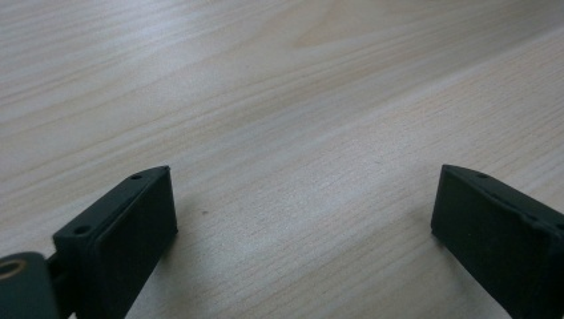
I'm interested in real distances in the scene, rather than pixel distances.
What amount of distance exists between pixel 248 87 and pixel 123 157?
60 mm

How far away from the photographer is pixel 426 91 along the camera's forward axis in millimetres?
131

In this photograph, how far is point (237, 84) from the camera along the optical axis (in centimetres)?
13.1

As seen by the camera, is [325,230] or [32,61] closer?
[325,230]

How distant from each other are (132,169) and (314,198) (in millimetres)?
71

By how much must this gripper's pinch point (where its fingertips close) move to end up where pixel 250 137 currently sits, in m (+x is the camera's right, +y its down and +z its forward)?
(-0.022, -0.017, 0.006)

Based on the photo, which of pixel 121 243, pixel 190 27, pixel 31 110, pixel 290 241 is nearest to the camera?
pixel 121 243

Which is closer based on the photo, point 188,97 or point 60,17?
point 188,97

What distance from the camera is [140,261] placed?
0.227ft

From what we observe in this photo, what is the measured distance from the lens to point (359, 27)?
0.15m

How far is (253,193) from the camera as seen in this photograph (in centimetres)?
10.8

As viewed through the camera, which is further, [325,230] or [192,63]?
[192,63]

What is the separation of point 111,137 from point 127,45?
0.173 feet

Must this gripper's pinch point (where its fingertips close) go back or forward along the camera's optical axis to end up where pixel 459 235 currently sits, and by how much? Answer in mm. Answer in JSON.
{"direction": "back", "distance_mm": 36}

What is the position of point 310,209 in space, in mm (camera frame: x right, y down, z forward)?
(10, 18, 106)

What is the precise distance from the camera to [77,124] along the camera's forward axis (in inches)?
4.77

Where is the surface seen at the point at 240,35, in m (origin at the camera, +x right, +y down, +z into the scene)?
(-0.021, -0.063, 0.146)

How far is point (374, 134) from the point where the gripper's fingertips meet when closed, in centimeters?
3.5

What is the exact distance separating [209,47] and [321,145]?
0.07m

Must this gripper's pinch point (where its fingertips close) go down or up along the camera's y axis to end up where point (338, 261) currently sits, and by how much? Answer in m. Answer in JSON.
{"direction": "down", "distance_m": 0.027}

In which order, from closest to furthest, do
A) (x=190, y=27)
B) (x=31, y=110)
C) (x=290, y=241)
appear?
1. (x=290, y=241)
2. (x=31, y=110)
3. (x=190, y=27)

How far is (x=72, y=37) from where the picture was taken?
14.4 centimetres

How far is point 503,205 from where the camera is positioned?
0.206ft

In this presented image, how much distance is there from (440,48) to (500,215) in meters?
0.11

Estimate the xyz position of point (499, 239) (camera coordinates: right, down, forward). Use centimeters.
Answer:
(4.9, 1.8, 6.4)

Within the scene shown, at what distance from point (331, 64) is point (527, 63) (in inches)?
3.78

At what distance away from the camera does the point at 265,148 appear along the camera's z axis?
11.7 cm
